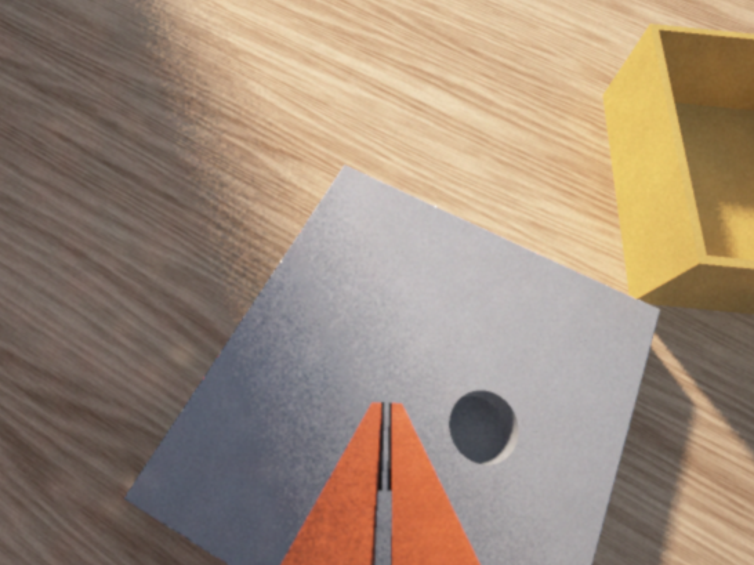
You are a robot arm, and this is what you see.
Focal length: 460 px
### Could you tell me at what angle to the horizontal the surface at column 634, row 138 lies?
90 degrees

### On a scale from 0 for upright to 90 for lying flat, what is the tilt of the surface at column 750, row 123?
90 degrees

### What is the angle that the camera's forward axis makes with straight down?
20 degrees

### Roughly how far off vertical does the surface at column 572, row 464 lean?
90 degrees

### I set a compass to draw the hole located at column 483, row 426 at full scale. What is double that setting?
2.1 cm

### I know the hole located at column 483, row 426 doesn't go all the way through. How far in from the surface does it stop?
1.6 cm

